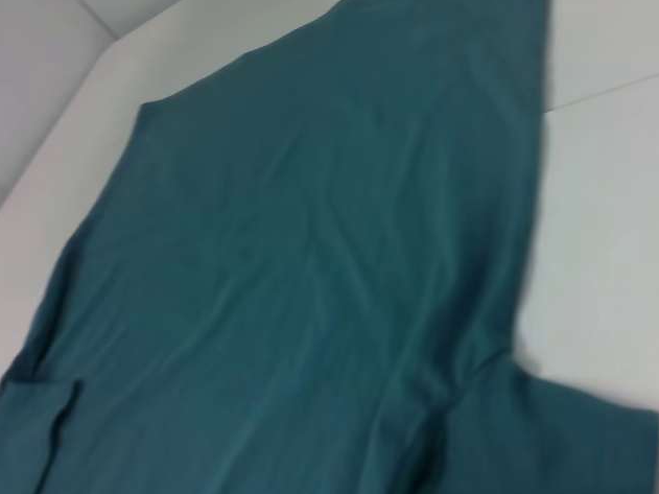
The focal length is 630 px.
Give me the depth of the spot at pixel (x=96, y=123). 36.9 in
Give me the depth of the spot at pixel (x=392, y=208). 16.2 in
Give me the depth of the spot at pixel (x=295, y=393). 14.3 in
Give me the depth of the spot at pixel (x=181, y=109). 29.8 in
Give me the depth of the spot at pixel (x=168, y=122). 29.7 in
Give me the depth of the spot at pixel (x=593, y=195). 12.8 in
